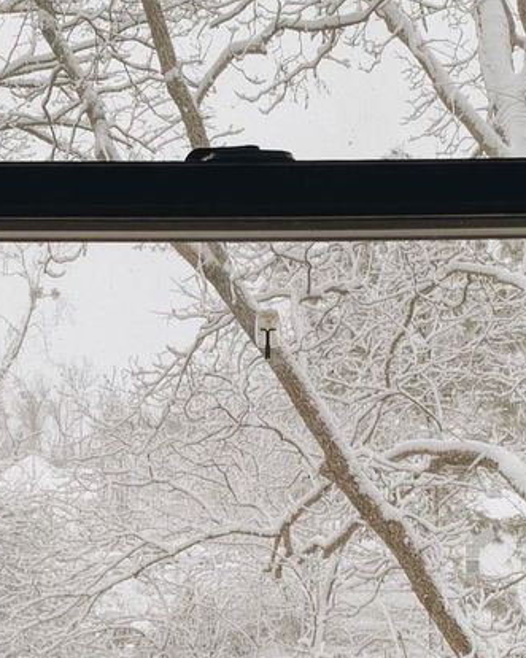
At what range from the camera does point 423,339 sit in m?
1.14

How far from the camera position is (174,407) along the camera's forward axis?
1.14 m

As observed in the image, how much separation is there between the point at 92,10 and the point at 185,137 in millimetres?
171

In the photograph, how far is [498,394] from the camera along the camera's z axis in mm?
1137

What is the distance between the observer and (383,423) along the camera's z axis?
114 cm

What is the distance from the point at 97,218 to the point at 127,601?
41 centimetres

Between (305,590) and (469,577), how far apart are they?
18 cm

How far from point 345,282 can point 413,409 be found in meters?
0.16

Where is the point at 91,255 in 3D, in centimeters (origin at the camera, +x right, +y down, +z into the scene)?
(-19, -8, 116)

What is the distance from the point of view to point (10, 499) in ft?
3.65

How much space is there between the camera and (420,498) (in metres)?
1.12

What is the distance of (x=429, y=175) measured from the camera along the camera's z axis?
114 centimetres

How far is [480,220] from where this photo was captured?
3.74 feet

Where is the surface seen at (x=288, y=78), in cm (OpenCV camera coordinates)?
(3, -27, 120)

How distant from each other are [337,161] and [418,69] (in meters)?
0.15

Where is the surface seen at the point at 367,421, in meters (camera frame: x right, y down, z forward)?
(0.12, 0.10, 1.14)

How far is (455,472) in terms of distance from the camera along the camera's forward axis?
1127 millimetres

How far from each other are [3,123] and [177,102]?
0.19 m
